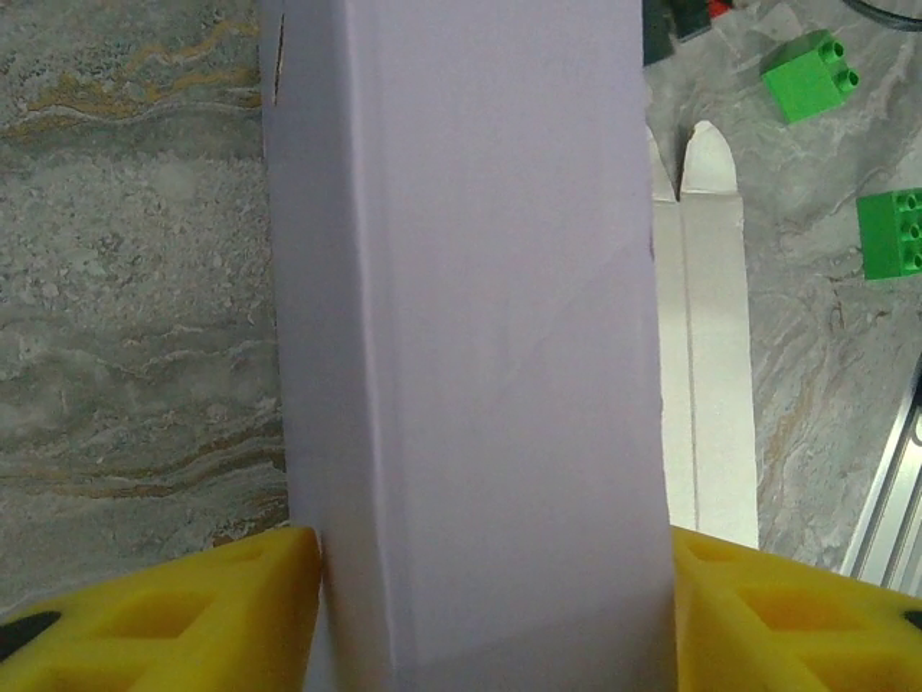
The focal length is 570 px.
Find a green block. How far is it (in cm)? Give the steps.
Position in the image: (808, 75)
Endpoints: (792, 41), (827, 111)
Span in pixels = sqrt((827 - 792)^2 + (111 - 41)^2) = 78 px
Actual span ≈ 4.1 cm
Distance = focal length * actual span / span in pixels = 570 * 4.1 / 78 = 30.0 cm
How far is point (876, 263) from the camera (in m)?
0.32
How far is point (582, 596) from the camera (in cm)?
6.7
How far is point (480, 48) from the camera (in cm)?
6.6
